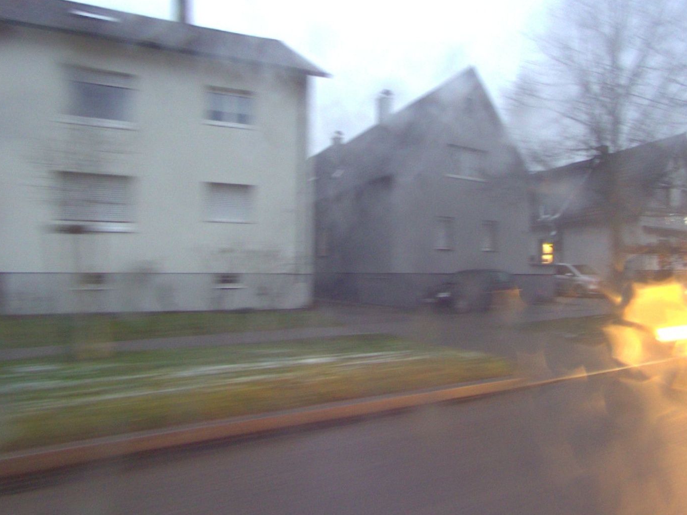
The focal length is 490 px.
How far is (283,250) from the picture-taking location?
15340mm

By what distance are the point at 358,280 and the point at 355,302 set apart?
62.9 inches

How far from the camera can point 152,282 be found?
45.6 feet

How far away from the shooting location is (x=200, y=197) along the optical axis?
14445mm

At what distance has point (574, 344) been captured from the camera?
30.9 ft

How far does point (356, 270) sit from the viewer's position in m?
20.2

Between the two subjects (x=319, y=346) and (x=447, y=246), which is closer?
(x=319, y=346)

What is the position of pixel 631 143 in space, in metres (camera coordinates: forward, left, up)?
(11.23, -6.64, 2.52)

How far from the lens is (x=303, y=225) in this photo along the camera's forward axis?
15587mm

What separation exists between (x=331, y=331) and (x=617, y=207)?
29.3 ft

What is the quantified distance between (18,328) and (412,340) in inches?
312

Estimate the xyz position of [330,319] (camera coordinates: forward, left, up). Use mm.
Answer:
(12752, 326, -1541)

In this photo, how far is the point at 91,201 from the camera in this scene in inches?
269

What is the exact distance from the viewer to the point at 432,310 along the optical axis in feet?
50.3

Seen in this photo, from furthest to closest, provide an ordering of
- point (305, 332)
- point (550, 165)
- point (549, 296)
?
1. point (549, 296)
2. point (550, 165)
3. point (305, 332)

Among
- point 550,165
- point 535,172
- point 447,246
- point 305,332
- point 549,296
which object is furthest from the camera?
point 549,296

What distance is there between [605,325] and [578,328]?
62cm

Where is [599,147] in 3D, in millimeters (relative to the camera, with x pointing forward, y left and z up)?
(13066, -6854, 2837)

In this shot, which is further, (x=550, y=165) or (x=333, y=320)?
(x=550, y=165)

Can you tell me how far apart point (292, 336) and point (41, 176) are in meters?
8.41

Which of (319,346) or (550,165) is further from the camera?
(550,165)

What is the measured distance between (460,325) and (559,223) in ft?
72.6

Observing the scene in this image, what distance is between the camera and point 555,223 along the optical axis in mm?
30991
